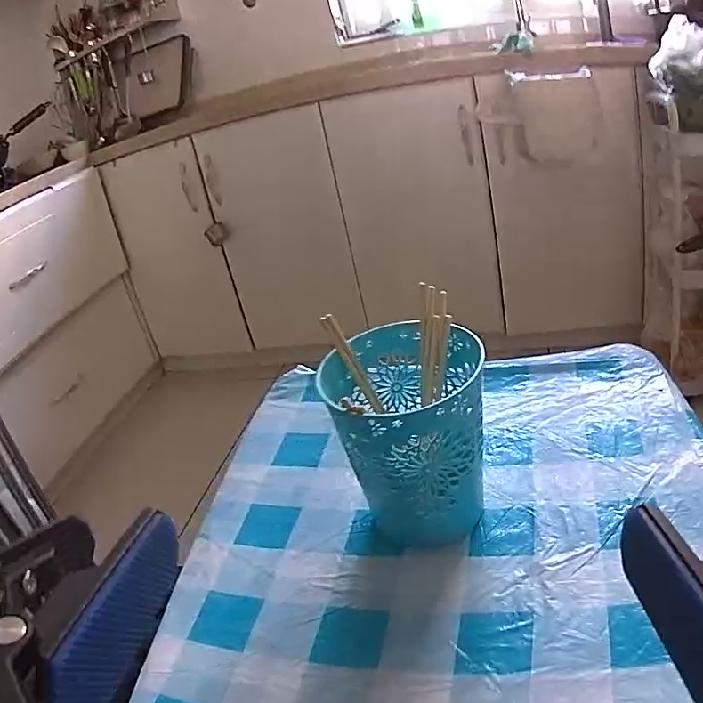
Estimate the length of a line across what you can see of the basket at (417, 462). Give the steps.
Actual size ≈ 18.9 cm
Edge pixels: (398, 544), (400, 323)
Size in pixels = sqrt((400 - 398)^2 + (544 - 323)^2) = 221 px
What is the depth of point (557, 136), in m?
1.024
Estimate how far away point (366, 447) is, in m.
0.389
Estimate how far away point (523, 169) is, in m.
1.184
